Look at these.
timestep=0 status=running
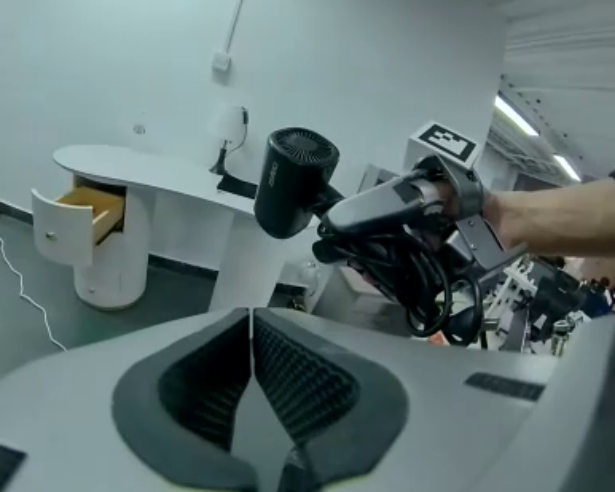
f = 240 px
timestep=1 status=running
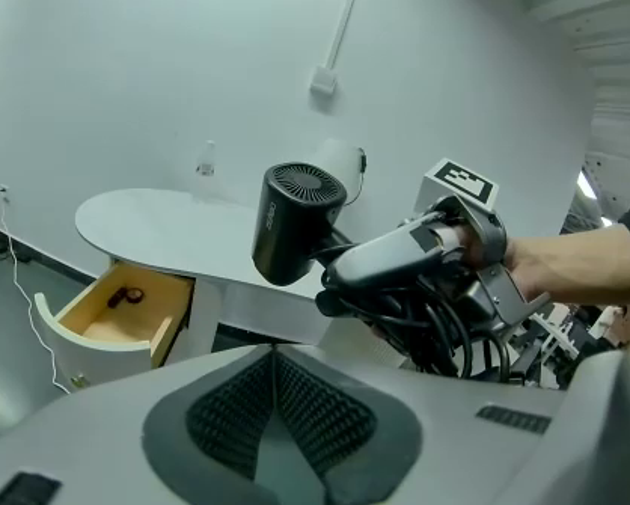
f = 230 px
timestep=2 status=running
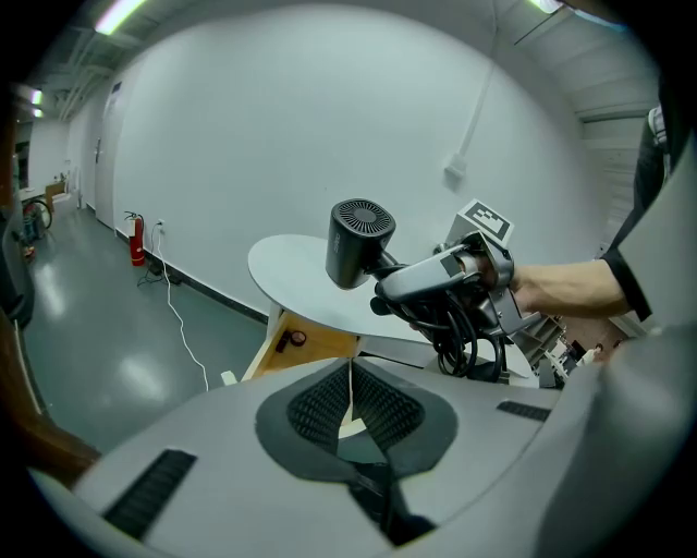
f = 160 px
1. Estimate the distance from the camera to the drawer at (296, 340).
It's about 47.7 centimetres away.
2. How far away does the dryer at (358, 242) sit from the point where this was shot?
Somewhere near 16.1 centimetres.
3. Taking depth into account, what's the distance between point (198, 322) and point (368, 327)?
The distance is about 113.5 centimetres.
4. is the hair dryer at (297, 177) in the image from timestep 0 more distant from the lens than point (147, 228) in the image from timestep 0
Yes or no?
No
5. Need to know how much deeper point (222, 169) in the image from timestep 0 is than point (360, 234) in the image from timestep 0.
Looks like 92.5 centimetres.
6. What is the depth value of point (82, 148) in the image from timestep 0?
I'd estimate 71.7 centimetres.
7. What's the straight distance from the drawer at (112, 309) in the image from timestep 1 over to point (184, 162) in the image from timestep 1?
~62.8 centimetres
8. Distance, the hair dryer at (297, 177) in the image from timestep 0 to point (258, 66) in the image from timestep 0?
Looks like 120.2 centimetres.
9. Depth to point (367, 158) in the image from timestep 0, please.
It's 142.5 centimetres away.
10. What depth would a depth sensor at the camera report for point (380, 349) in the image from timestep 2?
Close to 108.8 centimetres.
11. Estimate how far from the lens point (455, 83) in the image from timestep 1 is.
About 82.3 centimetres.
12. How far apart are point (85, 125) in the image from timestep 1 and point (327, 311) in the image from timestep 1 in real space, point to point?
It's about 126.7 centimetres.
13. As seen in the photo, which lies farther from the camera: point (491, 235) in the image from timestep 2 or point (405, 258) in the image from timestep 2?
Point (405, 258) in the image from timestep 2 is deeper.
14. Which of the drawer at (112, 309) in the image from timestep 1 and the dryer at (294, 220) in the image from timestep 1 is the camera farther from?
The drawer is the more distant one.
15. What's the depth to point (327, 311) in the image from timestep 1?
Somewhere near 19.1 centimetres.
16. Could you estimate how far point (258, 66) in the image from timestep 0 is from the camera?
That's 101.4 centimetres.
